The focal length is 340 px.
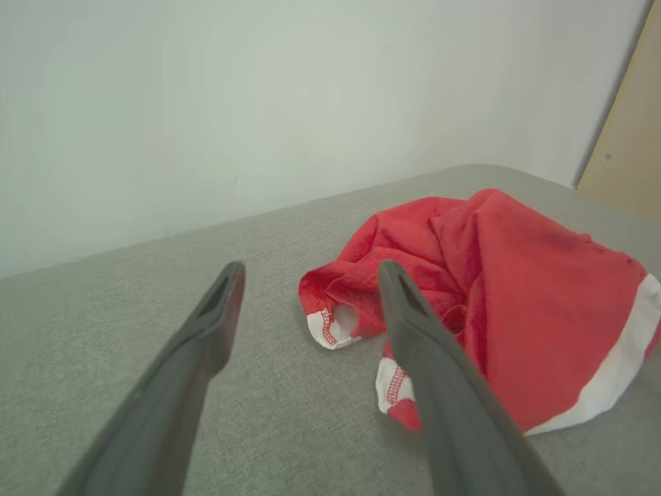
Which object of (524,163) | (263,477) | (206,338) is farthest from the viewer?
(524,163)

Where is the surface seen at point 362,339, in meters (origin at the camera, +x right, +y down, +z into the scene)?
(0.024, 0.066, 0.242)

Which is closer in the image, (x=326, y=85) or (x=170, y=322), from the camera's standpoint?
(x=170, y=322)

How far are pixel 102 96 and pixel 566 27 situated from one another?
1046 millimetres

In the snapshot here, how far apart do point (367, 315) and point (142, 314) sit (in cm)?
17.9

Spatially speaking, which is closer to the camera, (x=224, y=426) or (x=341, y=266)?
(x=224, y=426)

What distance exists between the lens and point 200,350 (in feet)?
0.25

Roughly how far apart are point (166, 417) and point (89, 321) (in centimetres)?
24.7

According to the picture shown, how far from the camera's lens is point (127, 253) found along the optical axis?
0.34 metres

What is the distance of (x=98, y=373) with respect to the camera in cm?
20.6

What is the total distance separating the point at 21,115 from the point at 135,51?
0.520ft

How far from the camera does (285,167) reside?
0.60m

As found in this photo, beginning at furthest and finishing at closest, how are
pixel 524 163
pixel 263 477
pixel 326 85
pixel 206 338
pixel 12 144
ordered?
pixel 524 163
pixel 326 85
pixel 12 144
pixel 263 477
pixel 206 338

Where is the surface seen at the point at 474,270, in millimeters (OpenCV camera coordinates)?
(101, 16, 239)

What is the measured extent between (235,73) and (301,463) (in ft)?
1.66

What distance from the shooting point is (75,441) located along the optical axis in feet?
0.55

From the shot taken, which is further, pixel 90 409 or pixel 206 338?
pixel 90 409

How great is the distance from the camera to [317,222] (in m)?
0.41

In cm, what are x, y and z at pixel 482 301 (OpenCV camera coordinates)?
(9.6, 3.4, 21.4)

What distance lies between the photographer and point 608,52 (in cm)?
100.8

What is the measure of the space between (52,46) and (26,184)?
0.562 ft

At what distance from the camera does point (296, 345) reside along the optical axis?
0.774 feet

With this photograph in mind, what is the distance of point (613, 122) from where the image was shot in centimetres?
104.6
